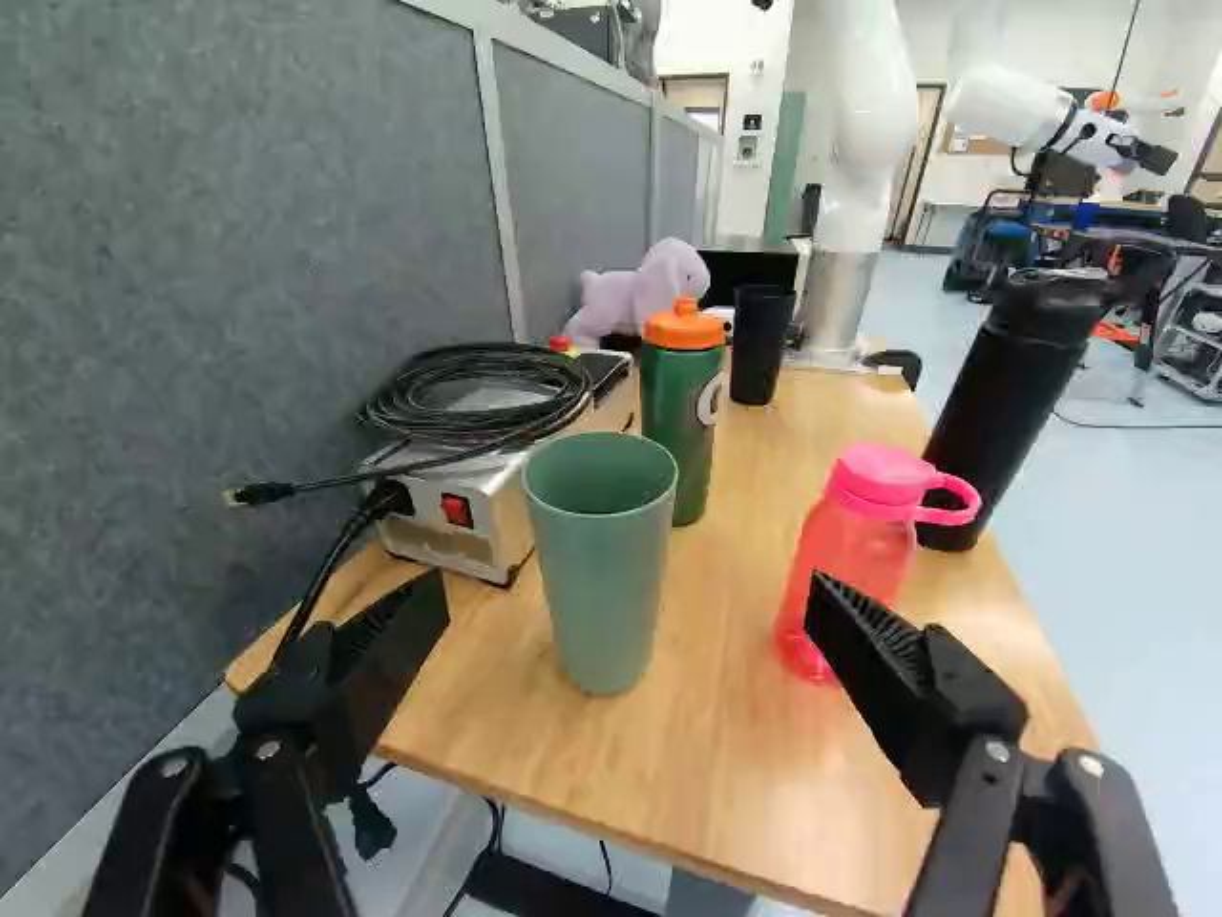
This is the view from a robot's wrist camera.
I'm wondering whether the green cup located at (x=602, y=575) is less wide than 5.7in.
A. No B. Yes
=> B.
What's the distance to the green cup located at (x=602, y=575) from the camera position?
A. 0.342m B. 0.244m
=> B.
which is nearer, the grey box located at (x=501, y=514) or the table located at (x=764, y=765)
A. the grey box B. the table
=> B.
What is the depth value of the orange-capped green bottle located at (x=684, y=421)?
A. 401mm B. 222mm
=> A.
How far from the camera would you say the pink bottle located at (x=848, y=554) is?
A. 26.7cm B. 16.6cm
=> A.
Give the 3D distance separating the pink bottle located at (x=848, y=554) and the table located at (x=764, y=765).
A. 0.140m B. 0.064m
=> A.
